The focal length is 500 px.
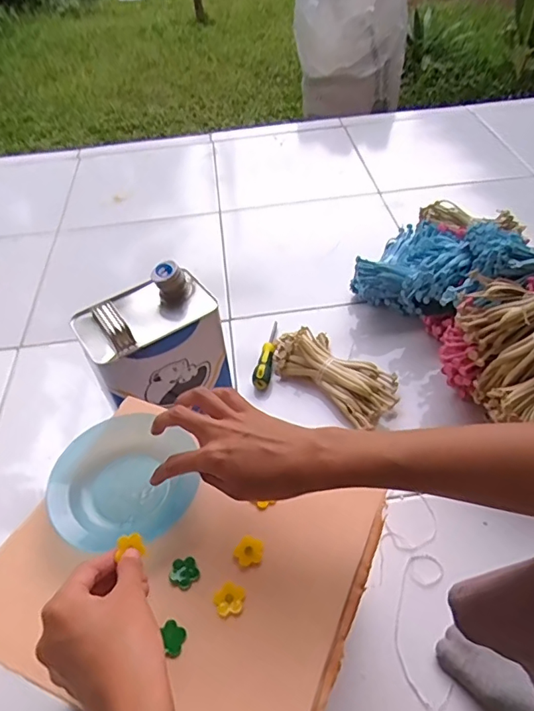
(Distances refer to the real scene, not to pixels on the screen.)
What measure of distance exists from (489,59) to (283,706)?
2247mm

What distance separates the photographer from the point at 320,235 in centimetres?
120.9

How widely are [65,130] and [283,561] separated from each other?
2088mm

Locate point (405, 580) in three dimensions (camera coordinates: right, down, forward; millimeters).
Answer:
(169, 275, 614)

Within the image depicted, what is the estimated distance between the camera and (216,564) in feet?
1.322

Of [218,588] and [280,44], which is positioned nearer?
[218,588]

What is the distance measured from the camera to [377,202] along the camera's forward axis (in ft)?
3.757

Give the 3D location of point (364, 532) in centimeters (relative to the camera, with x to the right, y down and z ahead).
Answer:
(7.9, 14.4, 40.8)

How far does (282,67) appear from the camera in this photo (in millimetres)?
2347

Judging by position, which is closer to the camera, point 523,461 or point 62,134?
point 523,461

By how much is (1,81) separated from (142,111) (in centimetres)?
86.0

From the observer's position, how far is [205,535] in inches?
16.41

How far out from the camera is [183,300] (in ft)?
2.112

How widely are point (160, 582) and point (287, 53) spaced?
262.6 cm

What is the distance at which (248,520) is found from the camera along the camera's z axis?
42.6 cm

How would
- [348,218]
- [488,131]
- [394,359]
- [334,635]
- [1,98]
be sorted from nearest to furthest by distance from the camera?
[334,635]
[394,359]
[348,218]
[488,131]
[1,98]

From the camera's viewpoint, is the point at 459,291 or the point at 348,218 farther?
the point at 348,218

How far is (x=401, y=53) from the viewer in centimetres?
158.1

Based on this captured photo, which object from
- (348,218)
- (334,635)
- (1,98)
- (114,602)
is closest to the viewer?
(114,602)

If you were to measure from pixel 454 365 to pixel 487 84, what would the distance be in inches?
66.33

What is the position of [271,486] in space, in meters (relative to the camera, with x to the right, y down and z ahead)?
(0.003, 0.096, 0.366)

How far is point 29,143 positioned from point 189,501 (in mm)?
1988

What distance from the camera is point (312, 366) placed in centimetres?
80.1
